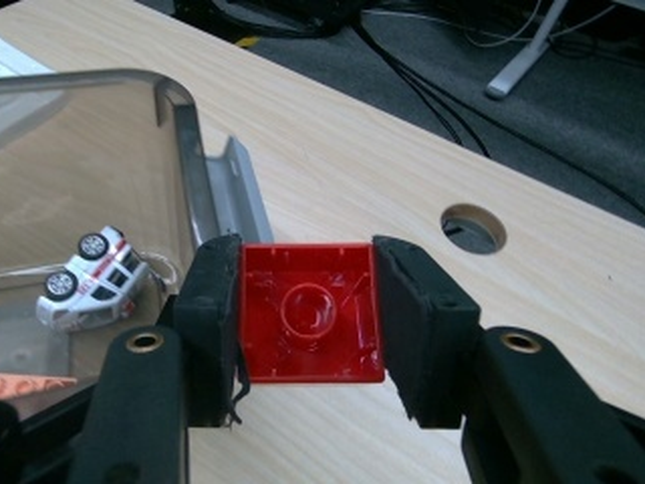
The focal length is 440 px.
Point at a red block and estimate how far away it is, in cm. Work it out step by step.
Position in the image: (309, 311)
Edges: (311, 245), (311, 382)
Size in the image = 382 - 245 = 137 px
Physical size: about 3.1 cm
Distance = focal length * physical size / size in the image = 440 * 3.1 / 137 = 10.0 cm
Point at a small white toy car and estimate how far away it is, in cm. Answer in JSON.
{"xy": [91, 279], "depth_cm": 23.9}
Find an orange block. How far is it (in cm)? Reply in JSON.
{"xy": [9, 388], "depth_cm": 22.2}
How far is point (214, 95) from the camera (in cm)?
41.5
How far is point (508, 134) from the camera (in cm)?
138.1
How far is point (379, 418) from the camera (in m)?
0.246
